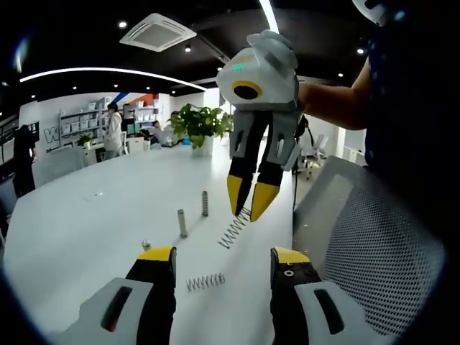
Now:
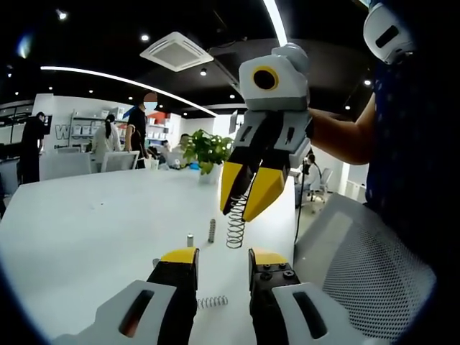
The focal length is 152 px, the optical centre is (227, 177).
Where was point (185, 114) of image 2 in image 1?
[173, 92]
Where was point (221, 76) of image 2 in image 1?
[207, 50]
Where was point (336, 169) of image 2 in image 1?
[331, 133]
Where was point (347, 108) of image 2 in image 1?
[340, 75]
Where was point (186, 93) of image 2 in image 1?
[172, 71]
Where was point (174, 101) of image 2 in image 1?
[161, 81]
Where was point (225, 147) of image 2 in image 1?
[215, 118]
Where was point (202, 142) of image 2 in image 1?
[191, 116]
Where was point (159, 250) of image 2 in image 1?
[153, 230]
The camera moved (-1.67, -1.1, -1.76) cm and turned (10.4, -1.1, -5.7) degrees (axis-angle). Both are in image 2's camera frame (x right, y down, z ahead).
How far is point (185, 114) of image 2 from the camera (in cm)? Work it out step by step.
Match in image 1: (173, 92)
Lens distortion: too large to triangulate
Estimated depth ≈ 633.8 cm
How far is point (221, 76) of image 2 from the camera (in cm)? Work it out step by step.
Match in image 1: (207, 50)
Lens distortion: too large to triangulate
Estimated depth ≈ 354.1 cm
